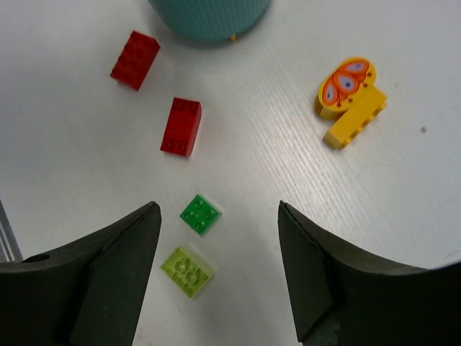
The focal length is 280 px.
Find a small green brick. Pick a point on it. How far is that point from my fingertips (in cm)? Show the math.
Where the fingertips would meet: pixel (218, 208), depth ≈ 14.9 cm
Small green brick: pixel (200, 215), depth ≈ 30.1 cm
Forward = object depth − fingertip depth = 30.1 − 14.9 = 15.2 cm
Right of the fingertips ≈ -2.6 cm
Down from the fingertips ≈ 2.4 cm
Total distance = √(forward² + right² + down²) = √(15.2² + (-2.6)² + 2.4²) = 15.6 cm
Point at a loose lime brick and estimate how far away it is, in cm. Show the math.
Pixel: (186, 271)
Edges: (171, 254), (203, 286)
Size in the image = √((203 − 171)² + (286 − 254)²) = 45 px
True size ≈ 4.7 cm
Depth = focal length × true size / size in the image = 280 × 4.7 / 45 = 29.2 cm
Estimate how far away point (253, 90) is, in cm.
32.6
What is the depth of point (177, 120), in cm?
31.6
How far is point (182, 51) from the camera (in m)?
0.346
